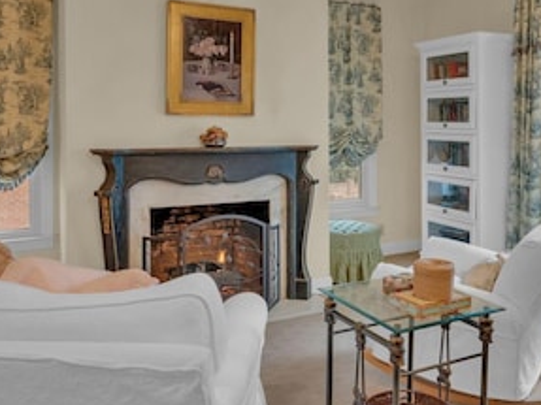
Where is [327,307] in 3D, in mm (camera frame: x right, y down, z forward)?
(232, 407, 2395)

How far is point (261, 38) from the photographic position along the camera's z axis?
165 inches

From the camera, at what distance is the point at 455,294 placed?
2.37m

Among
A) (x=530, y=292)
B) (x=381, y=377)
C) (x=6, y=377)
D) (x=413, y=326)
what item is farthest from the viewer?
(x=381, y=377)

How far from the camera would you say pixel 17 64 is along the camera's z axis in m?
4.07

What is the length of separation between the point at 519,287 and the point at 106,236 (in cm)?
244

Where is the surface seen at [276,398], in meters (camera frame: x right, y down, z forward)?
(0.04, 0.95, 3.06)

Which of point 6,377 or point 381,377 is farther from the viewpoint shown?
point 381,377

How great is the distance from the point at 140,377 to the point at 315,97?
130 inches

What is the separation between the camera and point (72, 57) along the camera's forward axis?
371 centimetres

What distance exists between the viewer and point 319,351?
3.64 metres

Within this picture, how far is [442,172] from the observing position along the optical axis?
16.2 feet

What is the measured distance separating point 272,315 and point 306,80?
174cm

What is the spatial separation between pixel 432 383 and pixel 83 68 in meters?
2.73

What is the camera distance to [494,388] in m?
2.79

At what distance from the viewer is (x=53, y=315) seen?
5.27 ft

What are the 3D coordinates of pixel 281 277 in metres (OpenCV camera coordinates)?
(0.10, 0.53, 4.44)

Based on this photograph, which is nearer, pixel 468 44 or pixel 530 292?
pixel 530 292

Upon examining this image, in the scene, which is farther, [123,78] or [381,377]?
[123,78]

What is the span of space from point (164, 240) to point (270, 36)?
64.0 inches

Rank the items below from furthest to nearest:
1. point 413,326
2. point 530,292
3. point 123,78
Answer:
point 123,78, point 530,292, point 413,326

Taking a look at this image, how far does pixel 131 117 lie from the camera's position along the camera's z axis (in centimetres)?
393

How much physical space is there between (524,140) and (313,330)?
2169 mm
